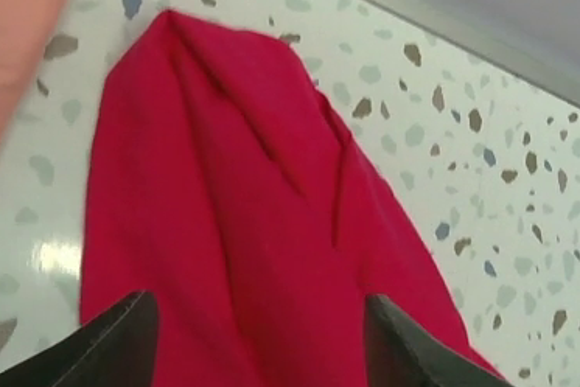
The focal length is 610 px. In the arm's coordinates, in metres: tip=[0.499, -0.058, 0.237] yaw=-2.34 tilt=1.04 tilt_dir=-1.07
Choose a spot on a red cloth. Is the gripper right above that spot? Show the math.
Red cloth: pixel (238, 202)
Spot straight below the gripper: (96, 290)
Offset right in the picture ~ 0.078 m
Offset up in the picture ~ 0.053 m
Picture right, in the arm's axes = (cos(yaw), sin(yaw)) = (cos(-2.34), sin(-2.34)) = (-0.696, -0.718)
Picture up, in the arm's axes = (-sin(yaw), cos(yaw)) = (0.718, -0.696)
Move = offset right * picture right + offset up * picture up = 0.078 * (-0.696, -0.718) + 0.053 * (0.718, -0.696) = (-0.016, -0.093) m
Goal = tip + move = (0.499, -0.058) + (-0.016, -0.093) = (0.483, -0.151) m
Distance to move = sqrt((-0.016)**2 + (-0.093)**2) = 0.094 m
Lined up (within 0.02 m)? 0.094 >= 0.02, so no
